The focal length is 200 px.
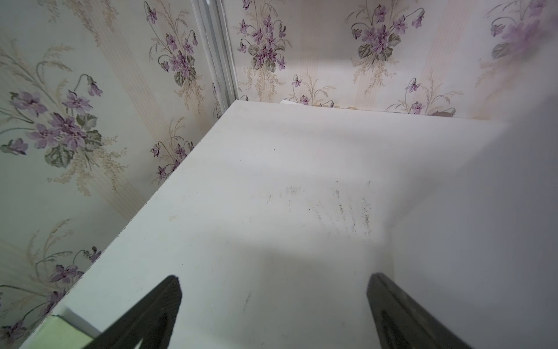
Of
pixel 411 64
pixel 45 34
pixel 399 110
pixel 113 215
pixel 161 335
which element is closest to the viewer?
pixel 161 335

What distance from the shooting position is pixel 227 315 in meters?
0.179

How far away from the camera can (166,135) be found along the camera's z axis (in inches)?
14.01

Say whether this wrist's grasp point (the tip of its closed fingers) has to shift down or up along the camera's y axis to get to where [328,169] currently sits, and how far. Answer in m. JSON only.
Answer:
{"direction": "up", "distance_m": 0.055}

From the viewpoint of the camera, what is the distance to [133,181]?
0.310 meters

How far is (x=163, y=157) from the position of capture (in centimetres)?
35.6

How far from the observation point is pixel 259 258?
212 millimetres

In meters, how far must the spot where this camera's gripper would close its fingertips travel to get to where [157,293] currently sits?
0.051

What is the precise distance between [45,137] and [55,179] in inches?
1.78

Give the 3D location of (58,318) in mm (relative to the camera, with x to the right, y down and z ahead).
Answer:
(-209, 132, 188)

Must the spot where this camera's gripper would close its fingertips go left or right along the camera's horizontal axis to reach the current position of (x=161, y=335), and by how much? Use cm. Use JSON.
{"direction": "left", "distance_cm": 4.8}

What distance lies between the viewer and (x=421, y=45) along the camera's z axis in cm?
34.5

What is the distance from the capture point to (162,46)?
0.329 meters

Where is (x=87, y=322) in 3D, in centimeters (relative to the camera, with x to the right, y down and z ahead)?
(-17.9, 13.4, 18.5)

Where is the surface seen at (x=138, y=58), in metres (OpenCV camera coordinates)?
(-0.208, -0.160, 0.295)

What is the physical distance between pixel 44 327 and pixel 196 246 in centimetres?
14.3

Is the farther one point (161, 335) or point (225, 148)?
point (225, 148)

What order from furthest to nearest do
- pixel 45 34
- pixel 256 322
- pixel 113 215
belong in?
pixel 113 215
pixel 45 34
pixel 256 322

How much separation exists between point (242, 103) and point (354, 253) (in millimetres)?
382

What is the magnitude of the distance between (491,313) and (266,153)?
0.967ft

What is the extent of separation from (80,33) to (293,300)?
14.42 inches

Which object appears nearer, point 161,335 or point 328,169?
point 161,335

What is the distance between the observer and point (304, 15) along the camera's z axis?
371mm

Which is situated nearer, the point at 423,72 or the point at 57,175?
the point at 57,175

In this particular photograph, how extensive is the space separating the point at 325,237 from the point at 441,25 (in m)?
0.382

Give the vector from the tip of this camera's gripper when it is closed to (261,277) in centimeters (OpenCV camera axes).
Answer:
(-1.4, 5.0, 10.4)

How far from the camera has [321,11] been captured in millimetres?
360
